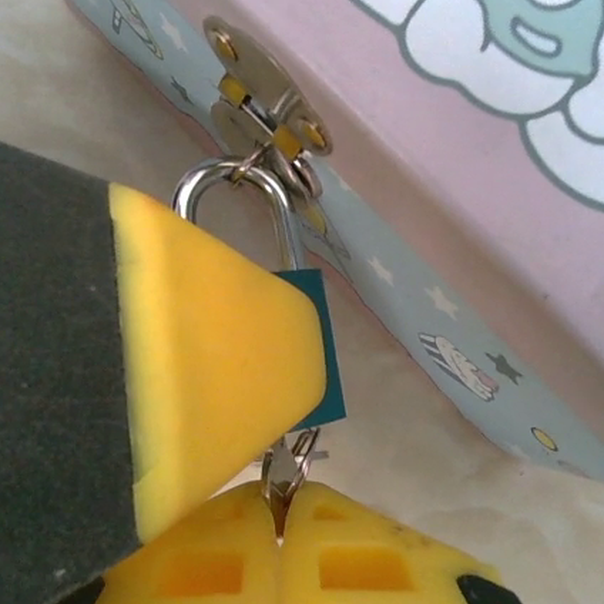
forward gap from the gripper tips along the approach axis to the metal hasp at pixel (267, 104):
11 mm
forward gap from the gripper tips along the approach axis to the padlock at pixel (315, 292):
11 mm
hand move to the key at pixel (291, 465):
right: 1 mm, then up: 9 mm, then forward: 1 mm
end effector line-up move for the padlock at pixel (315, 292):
right: 5 mm, then up: 36 mm
